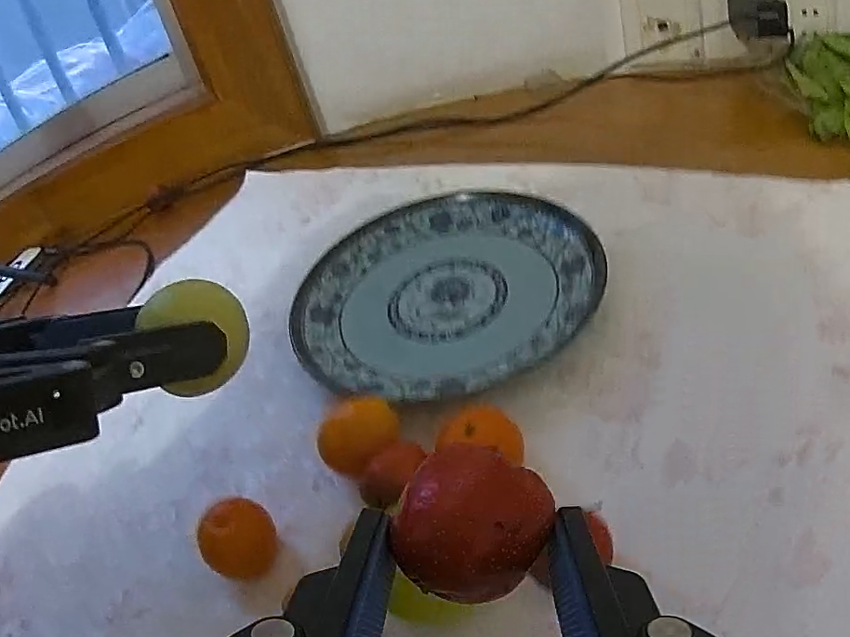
Is the red apple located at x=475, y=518 too wide for a parallel gripper with a 5.8 centimeters stroke?
Nope.
to bring the red apple to the orange located at x=357, y=430, closer to camera or farther from camera?
Farther.
